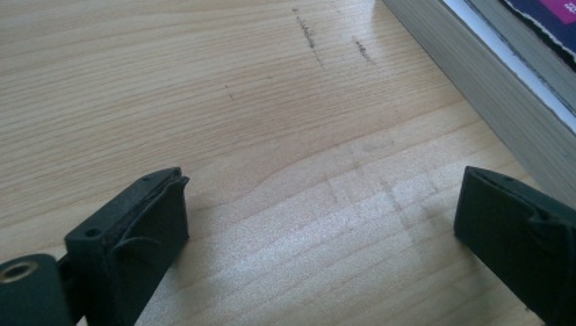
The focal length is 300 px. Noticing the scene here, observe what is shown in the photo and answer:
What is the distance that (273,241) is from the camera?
0.10 m

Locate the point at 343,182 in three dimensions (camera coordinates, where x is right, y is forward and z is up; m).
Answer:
(0.020, 0.106, -0.007)

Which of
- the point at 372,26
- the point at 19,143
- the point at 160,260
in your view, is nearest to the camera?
the point at 160,260

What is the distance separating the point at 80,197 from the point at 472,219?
12.6cm

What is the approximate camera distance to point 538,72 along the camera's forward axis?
0.319 ft

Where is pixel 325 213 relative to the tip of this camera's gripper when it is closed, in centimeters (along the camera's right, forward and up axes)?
(0.2, -1.2, -1.1)

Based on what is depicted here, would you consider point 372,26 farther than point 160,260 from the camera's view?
Yes

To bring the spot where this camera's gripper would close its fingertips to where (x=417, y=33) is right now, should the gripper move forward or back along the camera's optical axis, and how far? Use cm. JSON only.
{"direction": "forward", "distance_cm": 2.3}

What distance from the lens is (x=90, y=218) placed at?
0.06 meters

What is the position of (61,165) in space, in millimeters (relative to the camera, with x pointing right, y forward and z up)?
(-86, 112, -1)

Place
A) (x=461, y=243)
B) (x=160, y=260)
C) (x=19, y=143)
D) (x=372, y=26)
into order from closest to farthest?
(x=160, y=260)
(x=461, y=243)
(x=19, y=143)
(x=372, y=26)

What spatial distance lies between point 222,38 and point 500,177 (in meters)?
0.12

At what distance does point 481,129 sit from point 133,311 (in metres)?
0.13

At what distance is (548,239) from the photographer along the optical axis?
5.5 centimetres

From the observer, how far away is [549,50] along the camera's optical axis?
9.3 cm

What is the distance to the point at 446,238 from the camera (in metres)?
0.10

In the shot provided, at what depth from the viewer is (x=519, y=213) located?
6.1 centimetres

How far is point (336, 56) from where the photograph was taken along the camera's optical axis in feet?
0.44

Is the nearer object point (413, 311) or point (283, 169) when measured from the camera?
point (413, 311)

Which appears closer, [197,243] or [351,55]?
[197,243]

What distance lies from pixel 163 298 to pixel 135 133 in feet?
0.21

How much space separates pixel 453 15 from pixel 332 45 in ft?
0.16

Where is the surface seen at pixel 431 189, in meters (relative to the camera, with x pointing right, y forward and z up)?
(0.051, 0.104, -0.010)

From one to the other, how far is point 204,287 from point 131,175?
0.05 meters

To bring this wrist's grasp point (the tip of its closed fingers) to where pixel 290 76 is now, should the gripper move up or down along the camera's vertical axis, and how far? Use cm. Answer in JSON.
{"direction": "up", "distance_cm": 4.4}

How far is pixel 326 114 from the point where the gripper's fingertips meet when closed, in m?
0.03

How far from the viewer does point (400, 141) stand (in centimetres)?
11.3
